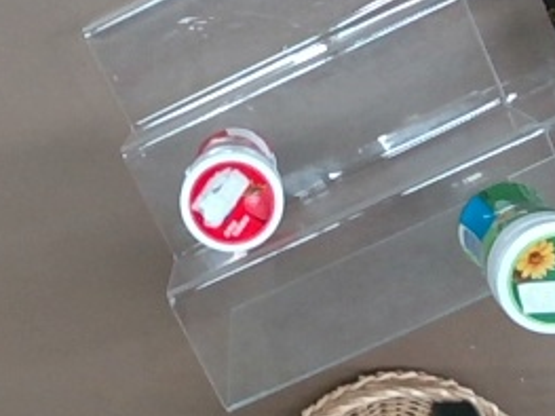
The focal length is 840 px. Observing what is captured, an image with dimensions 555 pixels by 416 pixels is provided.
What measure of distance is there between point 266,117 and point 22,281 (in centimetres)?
21.4

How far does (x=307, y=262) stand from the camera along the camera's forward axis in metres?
0.60

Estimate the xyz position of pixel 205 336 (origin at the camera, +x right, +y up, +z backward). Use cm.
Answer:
(-4.7, -8.4, -56.0)

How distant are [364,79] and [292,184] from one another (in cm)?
8.8

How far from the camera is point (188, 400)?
2.078 ft

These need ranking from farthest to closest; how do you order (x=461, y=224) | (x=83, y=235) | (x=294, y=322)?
(x=83, y=235) → (x=294, y=322) → (x=461, y=224)

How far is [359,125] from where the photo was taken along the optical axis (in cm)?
57.9

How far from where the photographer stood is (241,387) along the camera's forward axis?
1.596ft

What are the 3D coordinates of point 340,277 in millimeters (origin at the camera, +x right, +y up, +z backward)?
(42, -46, -569)

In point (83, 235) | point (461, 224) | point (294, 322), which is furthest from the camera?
point (83, 235)

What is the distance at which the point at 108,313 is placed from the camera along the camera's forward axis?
0.61m

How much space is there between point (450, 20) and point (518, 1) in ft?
0.15

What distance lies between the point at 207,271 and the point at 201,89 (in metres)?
0.13

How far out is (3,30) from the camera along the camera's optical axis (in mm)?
558

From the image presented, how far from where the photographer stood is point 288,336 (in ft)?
1.74

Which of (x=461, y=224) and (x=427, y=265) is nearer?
(x=461, y=224)

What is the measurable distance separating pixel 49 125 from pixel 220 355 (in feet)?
0.65

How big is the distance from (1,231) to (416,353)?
0.31 meters

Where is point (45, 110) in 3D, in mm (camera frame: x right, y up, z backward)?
(-161, 67, -574)

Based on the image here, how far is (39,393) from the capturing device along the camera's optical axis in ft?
2.07

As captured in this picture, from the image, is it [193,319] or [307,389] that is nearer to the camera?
[193,319]

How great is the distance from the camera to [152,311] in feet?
2.02

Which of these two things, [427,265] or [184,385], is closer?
[427,265]
